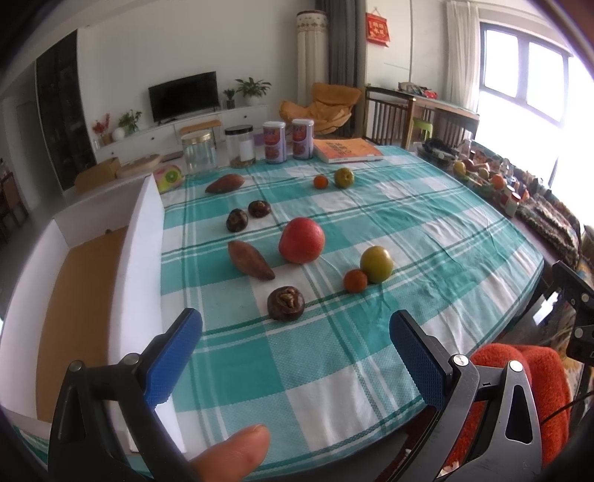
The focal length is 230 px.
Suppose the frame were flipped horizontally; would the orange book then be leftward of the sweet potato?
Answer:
yes
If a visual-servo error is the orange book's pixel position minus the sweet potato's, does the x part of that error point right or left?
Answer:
right
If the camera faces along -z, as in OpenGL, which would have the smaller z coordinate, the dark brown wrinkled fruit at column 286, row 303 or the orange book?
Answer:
the orange book
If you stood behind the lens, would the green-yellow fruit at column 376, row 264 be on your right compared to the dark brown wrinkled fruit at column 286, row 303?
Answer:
yes
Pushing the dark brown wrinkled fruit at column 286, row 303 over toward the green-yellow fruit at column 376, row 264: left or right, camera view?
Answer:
right
